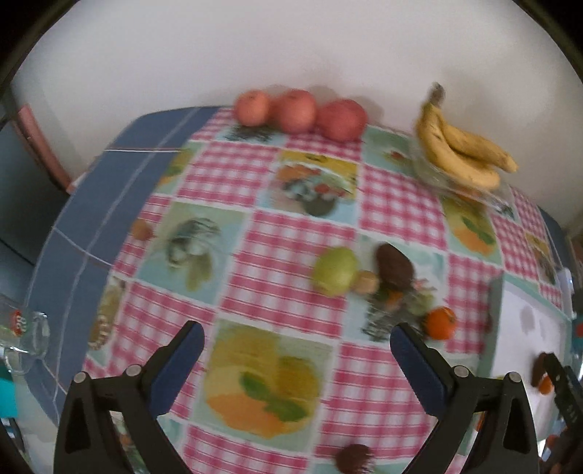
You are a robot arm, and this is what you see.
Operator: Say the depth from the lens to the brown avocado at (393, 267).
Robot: about 206 mm
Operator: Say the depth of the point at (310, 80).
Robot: about 348 mm
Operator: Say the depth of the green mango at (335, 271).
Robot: about 196 mm
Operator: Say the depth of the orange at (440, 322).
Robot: about 174 mm
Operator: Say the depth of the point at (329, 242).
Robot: about 247 mm
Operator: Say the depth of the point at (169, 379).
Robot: about 63 mm
